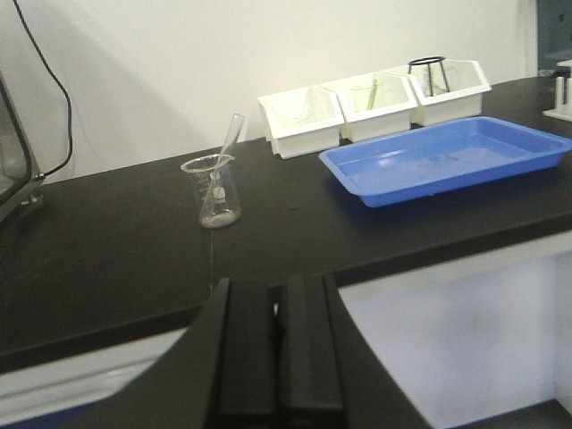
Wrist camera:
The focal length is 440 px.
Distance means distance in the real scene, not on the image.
Q: how far away is the spot at (441, 72) from the spot at (392, 161)
A: 36.4 cm
Q: how far away is the spot at (315, 393) from the spot at (436, 370)
A: 108.6 cm
Q: how far away is the spot at (205, 381) from the spot at (249, 221)
A: 58.8 cm
